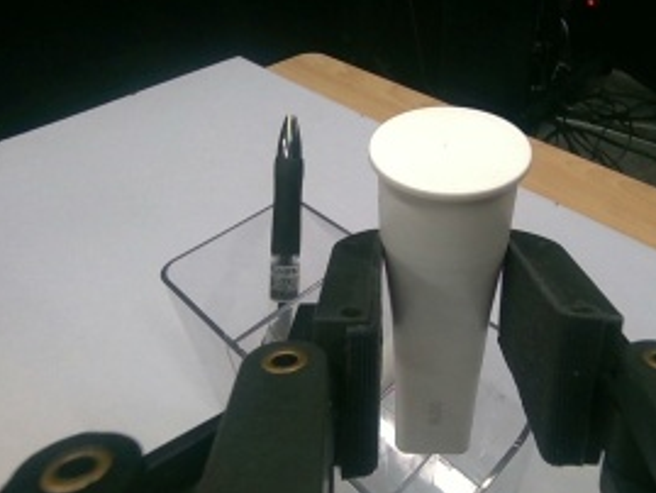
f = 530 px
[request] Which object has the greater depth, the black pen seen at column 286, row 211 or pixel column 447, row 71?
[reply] Pixel column 447, row 71
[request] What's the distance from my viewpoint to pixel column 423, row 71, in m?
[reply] 1.528 m
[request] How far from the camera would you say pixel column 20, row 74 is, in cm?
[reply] 78.7 cm
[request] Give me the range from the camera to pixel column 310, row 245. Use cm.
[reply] 21.6 cm
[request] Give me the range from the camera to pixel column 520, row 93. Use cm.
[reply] 160.5 cm
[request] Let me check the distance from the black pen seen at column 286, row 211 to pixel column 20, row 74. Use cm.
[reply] 74.8 cm
